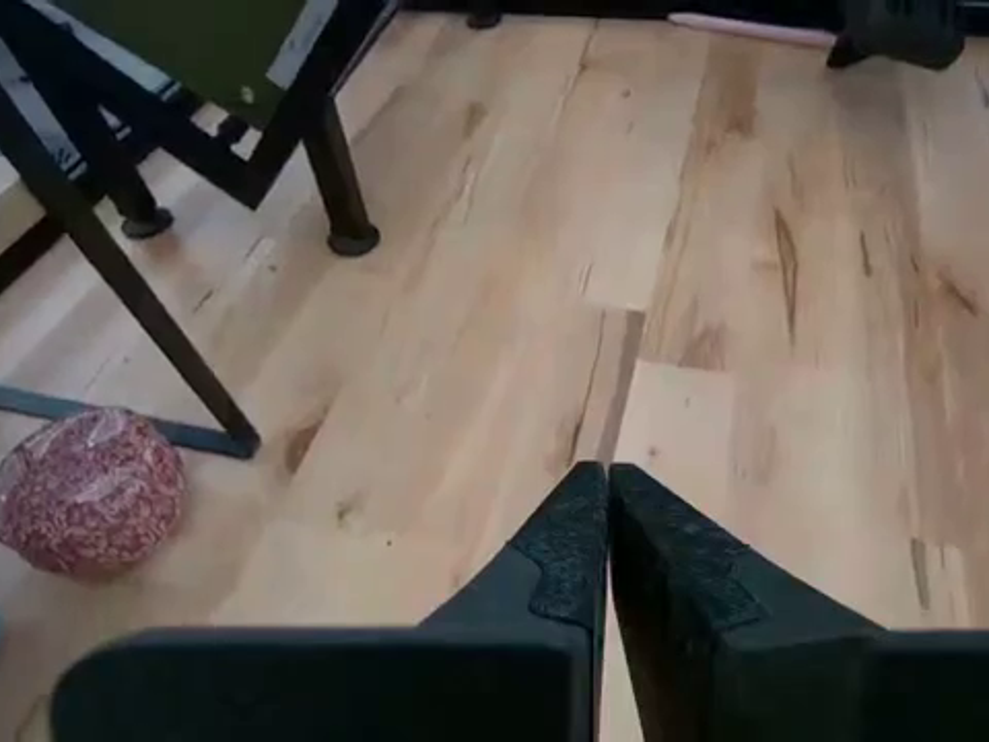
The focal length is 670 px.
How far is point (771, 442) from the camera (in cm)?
28.1
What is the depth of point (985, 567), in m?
0.24
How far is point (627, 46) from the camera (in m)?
0.51
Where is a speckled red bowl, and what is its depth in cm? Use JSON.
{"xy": [87, 483], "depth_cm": 24.2}
